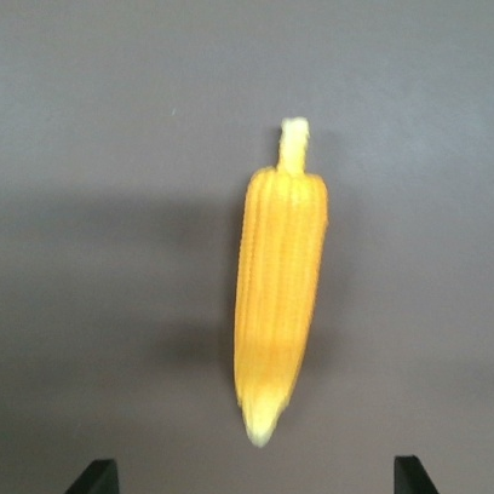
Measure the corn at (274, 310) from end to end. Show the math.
True span ≈ 20.7 cm
Edge pixels: (259, 446), (297, 119)
Span in pixels = √((297 − 259)² + (446 − 119)²) = 329 px
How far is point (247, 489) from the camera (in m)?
0.346
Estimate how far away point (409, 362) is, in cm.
31.9
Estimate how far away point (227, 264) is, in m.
0.306
